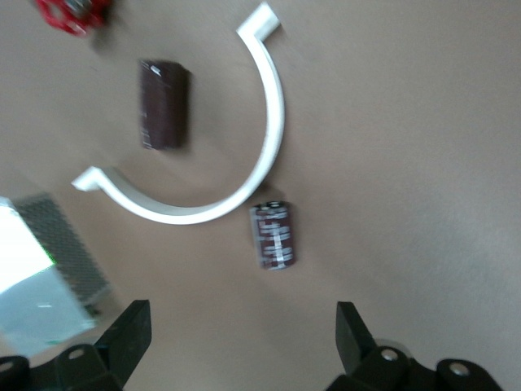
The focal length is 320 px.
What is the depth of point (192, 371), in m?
0.307
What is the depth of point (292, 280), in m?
0.264
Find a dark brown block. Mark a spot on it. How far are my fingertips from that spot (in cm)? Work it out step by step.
Where the fingertips would meet: pixel (243, 318), depth: about 16.4 cm
Dark brown block: pixel (163, 104), depth: about 22.2 cm
Ahead = object depth - fingertip depth = 22.2 - 16.4 = 5.8 cm
Right of the fingertips: about -6.0 cm
Down from the fingertips: about -12.9 cm
Distance = sqrt(ahead^2 + right^2 + down^2) = sqrt(5.8^2 + (-6.0)^2 + (-12.9)^2) = 15.4 cm
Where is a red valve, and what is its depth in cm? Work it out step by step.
Location: (69, 12)
Edge pixels: (43, 18), (105, 18)
Size in pixels = 105 - 43 = 62 px
Physical size: about 4.4 cm
Distance = focal length * physical size / size in pixels = 320 * 4.4 / 62 = 22.7 cm
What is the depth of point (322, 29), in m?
0.213
